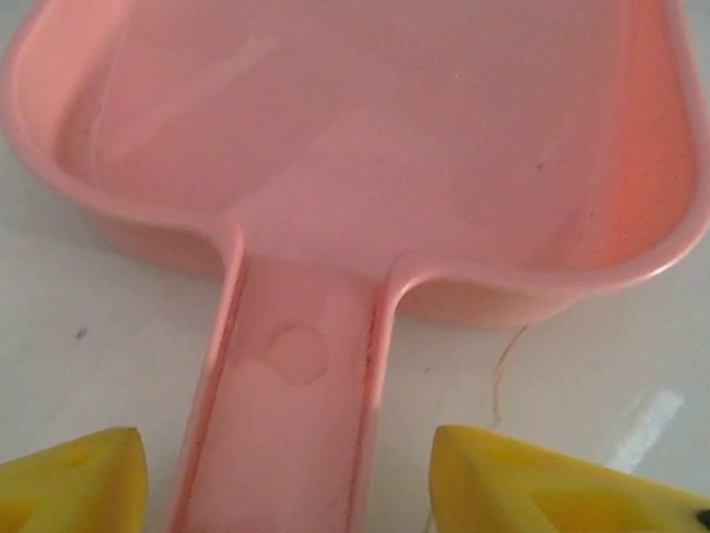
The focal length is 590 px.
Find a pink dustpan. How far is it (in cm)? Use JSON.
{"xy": [368, 109], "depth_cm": 14.5}
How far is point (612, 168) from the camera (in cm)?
13.7
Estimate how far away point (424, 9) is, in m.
0.157
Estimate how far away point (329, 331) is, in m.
0.115
